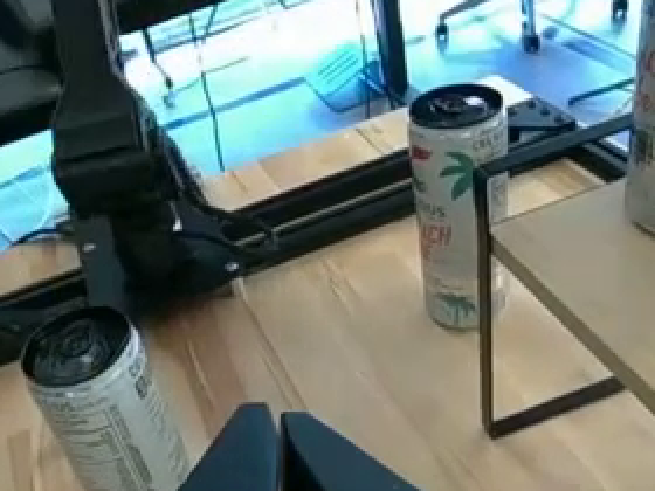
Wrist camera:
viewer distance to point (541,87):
2.63 m.
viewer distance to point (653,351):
0.30 m.
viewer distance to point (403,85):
2.77 m.
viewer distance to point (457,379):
0.50 m.
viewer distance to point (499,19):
3.16 m.
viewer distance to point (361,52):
3.06 m.
